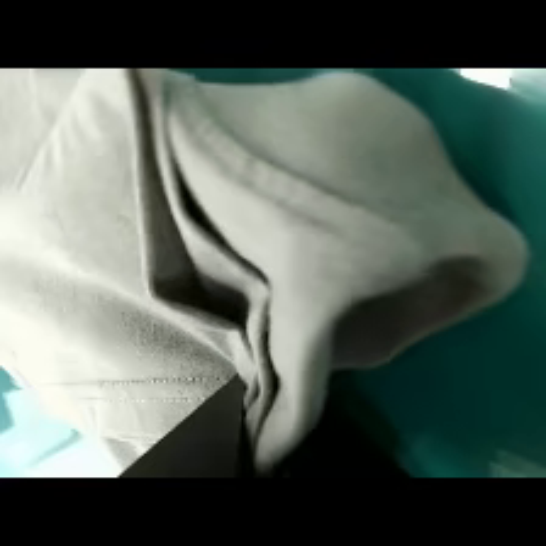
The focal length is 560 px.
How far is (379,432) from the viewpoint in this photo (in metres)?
0.114
